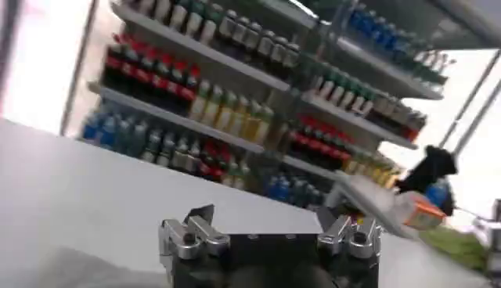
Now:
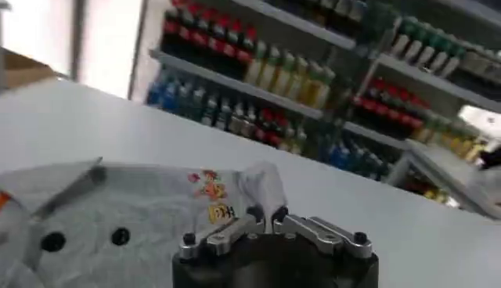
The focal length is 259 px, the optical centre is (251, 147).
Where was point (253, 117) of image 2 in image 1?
[197, 152]
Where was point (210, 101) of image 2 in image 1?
[153, 136]
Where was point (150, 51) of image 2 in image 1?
[89, 84]
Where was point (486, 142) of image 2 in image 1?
[400, 172]
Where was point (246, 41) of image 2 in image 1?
[190, 79]
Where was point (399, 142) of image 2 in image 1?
[331, 174]
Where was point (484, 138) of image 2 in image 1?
[398, 169]
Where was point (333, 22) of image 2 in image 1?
[269, 67]
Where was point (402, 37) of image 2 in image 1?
[328, 83]
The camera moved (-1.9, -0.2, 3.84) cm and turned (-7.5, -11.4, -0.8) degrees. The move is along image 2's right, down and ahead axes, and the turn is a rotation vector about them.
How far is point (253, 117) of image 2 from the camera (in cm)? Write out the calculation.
Same point in image 1: (197, 152)
Lens distortion: small
Without the rotation = (197, 152) rotated by (7.5, 11.4, 0.8) degrees = (249, 118)
Parallax in x = 249 − 253 = -4 px, too small to triangulate
Depth ≈ 132.6 cm
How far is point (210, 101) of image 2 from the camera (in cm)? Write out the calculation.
Same point in image 1: (153, 136)
Lens distortion: small
Without the rotation = (153, 136) rotated by (7.5, 11.4, 0.8) degrees = (208, 102)
Parallax in x = 208 − 210 = -2 px, too small to triangulate
Depth ≈ 130.4 cm
